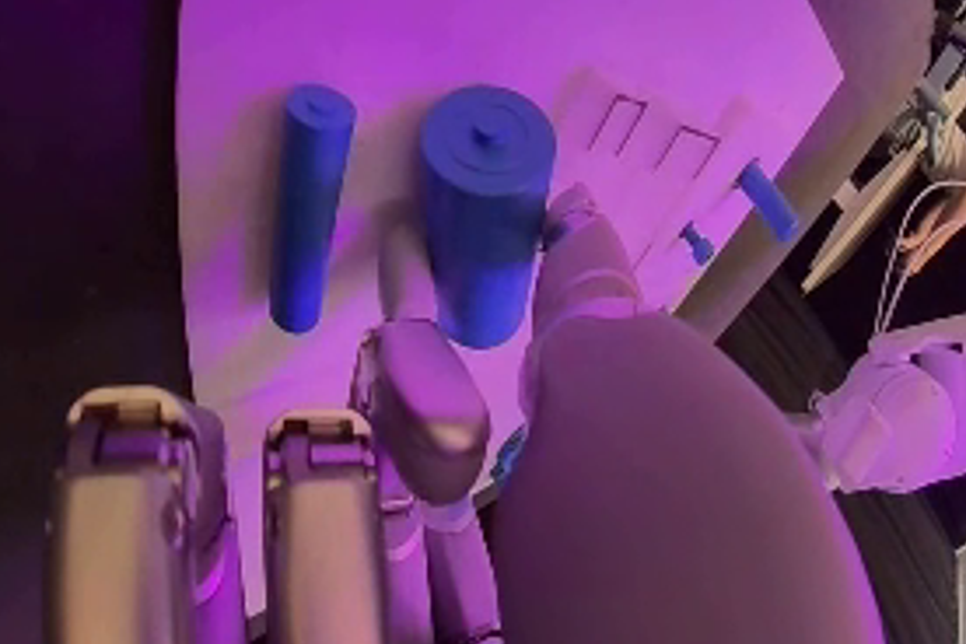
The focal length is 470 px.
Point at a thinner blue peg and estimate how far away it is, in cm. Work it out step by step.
Location: (309, 204)
Endpoints: (289, 330), (324, 87)
Span in the image = √((324 - 289)² + (330 - 87)²) = 246 px
True span ≈ 4.9 cm
Distance from the camera = focal length · true span / span in the image = 470 · 4.9 / 246 = 9.4 cm
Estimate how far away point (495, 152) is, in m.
0.11
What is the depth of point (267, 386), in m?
0.14
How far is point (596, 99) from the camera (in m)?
0.14
